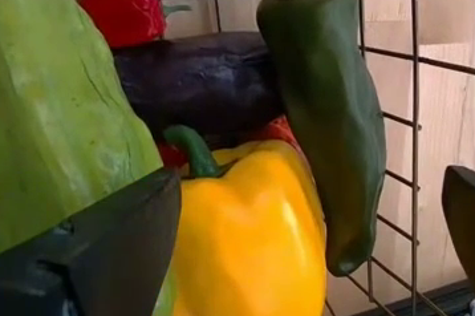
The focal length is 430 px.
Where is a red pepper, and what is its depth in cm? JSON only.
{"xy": [125, 8], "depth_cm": 17.3}
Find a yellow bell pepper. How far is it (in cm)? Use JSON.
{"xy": [248, 250], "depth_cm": 14.2}
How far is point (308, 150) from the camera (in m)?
0.168
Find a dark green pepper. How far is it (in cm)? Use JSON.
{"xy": [308, 11], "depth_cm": 14.3}
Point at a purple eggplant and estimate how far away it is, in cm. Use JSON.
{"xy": [198, 80], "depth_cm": 17.6}
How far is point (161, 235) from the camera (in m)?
0.089
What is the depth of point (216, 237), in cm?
13.9
